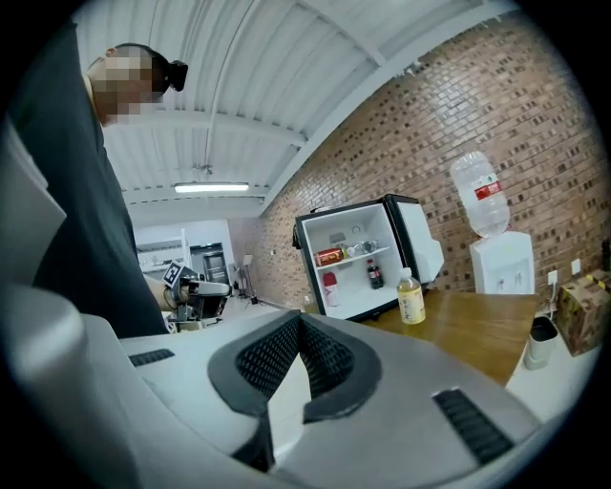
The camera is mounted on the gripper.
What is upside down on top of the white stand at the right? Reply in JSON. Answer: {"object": "large clear water jug"}
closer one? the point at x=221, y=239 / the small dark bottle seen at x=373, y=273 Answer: The small dark bottle seen at x=373, y=273.
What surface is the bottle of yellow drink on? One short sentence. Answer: It is standing on a brown wooden tabletop.
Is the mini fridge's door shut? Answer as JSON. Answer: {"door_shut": false, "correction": "the fridge door is open"}
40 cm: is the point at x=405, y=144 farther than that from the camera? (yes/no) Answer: Yes.
